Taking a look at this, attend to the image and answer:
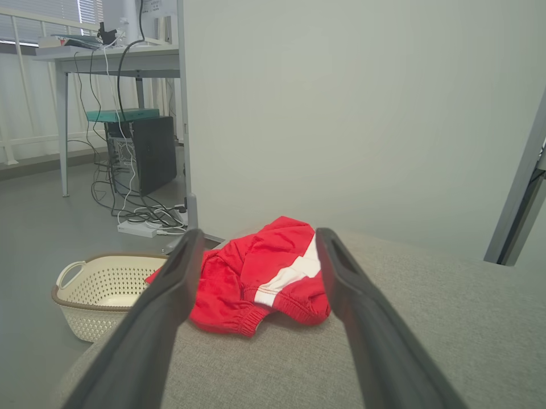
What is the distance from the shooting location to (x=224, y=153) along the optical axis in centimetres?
97.9

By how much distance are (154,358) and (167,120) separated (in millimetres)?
2138

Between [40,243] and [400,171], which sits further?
[40,243]

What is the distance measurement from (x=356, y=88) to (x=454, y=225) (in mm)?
432

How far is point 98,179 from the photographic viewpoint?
2.06 m

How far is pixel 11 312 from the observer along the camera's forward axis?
0.78 metres

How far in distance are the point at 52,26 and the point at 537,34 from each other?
2916mm

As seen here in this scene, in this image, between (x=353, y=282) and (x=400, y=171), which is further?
(x=400, y=171)

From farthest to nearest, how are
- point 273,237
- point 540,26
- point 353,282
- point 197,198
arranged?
point 197,198 → point 540,26 → point 273,237 → point 353,282

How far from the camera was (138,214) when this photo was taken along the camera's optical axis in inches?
57.43

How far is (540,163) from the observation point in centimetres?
61.8

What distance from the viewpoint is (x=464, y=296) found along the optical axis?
0.35m

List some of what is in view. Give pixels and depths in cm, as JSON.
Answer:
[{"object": "garment", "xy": [259, 279], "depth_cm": 31.5}]

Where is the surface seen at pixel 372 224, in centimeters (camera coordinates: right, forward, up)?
(28.6, 81.5, -5.9)

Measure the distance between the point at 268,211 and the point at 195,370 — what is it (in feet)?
2.40

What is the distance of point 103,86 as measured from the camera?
2192 mm

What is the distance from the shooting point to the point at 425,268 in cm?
41.6

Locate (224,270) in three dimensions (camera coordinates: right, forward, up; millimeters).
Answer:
(-64, 361, -87)
